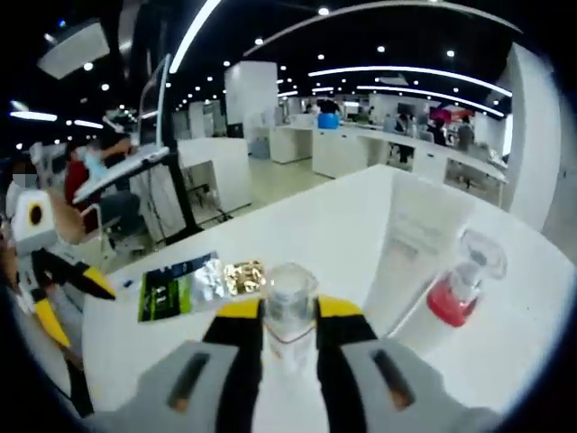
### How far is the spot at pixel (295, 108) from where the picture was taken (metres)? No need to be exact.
4.9 metres

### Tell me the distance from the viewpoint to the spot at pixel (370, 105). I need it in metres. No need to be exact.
4.8 metres

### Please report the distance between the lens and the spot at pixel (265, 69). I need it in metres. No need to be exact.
3.6 metres

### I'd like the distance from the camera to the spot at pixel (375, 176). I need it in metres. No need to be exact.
0.7 metres

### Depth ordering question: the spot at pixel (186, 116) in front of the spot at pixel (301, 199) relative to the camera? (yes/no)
no

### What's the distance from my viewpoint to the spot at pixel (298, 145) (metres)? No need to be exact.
3.6 metres

